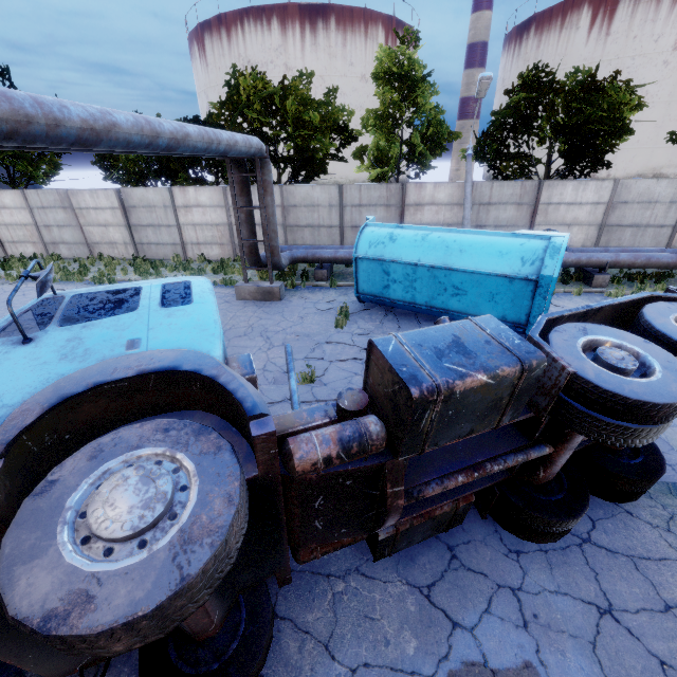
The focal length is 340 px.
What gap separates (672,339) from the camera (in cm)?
373

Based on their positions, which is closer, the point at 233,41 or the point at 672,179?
the point at 672,179

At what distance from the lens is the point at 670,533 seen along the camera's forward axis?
14.9 ft

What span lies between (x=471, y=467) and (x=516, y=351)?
5.12 feet

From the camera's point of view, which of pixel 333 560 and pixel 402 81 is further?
pixel 402 81

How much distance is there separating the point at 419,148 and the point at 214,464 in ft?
68.1

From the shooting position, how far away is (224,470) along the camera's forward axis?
2205mm

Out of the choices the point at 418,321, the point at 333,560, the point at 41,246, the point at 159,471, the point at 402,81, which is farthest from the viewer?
the point at 41,246

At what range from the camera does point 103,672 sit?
3354 millimetres

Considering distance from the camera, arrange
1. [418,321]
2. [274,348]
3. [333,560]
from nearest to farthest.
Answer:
[333,560] < [274,348] < [418,321]

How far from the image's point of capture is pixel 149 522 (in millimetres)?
1896

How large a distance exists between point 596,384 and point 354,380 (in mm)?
5302

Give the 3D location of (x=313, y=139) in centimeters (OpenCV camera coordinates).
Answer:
(-124, -993, 1686)

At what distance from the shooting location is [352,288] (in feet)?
45.7

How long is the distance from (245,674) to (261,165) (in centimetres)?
1218

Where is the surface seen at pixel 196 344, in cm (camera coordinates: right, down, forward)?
(-131, 5, 312)

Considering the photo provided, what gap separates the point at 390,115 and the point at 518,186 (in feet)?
27.1

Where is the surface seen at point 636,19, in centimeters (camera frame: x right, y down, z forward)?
(5014, -5370, 5700)

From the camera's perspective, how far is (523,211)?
15.2m

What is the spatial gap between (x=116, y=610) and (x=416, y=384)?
7.05 ft

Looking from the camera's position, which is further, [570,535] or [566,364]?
[570,535]

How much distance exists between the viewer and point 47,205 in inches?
727

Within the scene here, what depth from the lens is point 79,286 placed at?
49.3ft
